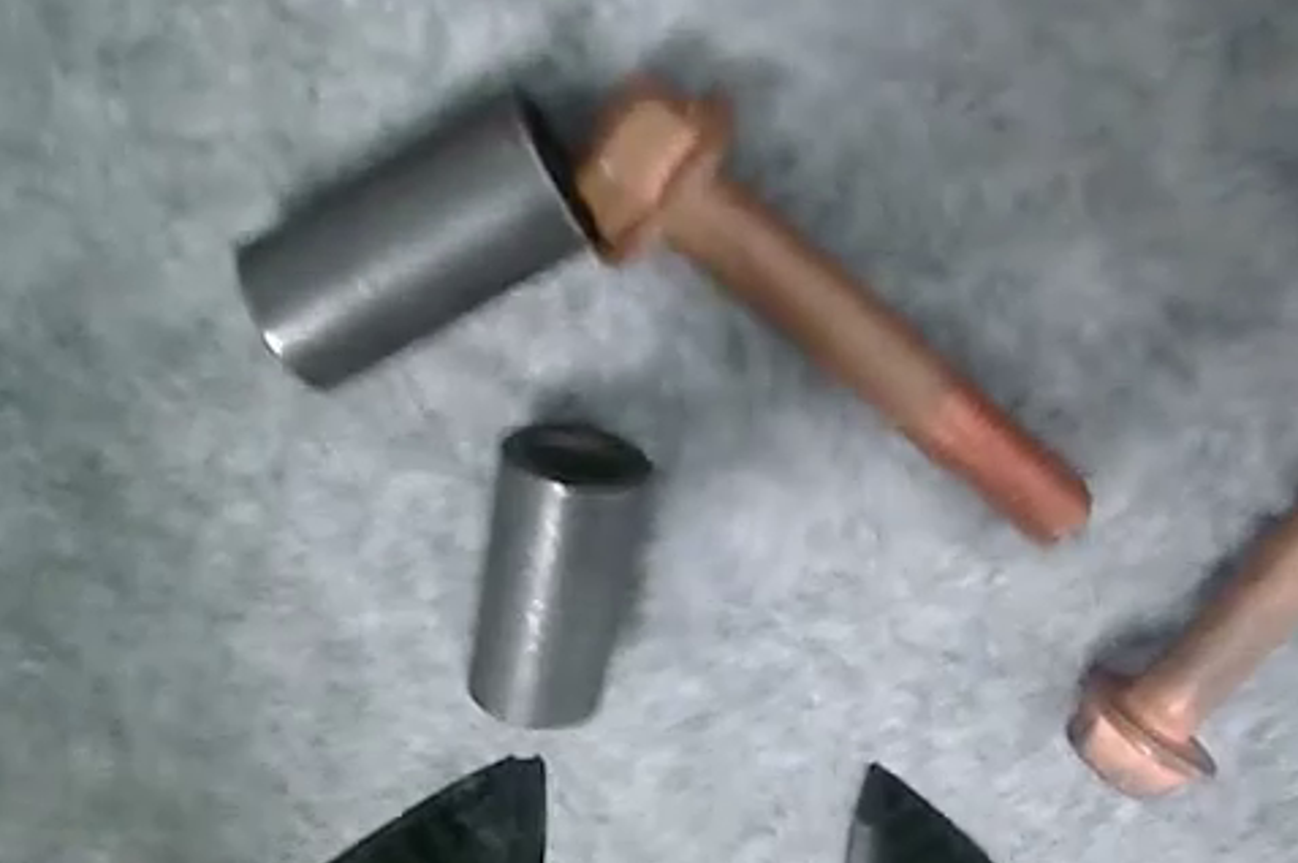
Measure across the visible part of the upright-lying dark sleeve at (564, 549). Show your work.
Real size ≈ 3.8 cm
Edge pixels: (538, 727), (584, 424)
Size in pixels = √((584 - 538)² + (727 - 424)²) = 306 px
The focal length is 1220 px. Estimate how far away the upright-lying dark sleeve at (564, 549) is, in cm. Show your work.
Depth = focal length × real size / size in pixels = 1220 × 3.8 / 306 = 15.2 cm
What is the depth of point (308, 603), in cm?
16.2
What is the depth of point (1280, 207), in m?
0.139
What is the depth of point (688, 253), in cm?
12.8
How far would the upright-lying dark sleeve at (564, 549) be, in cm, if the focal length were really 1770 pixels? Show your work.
Depth = focal length × real size / size in pixels = 1770 × 3.8 / 306 = 22.0 cm
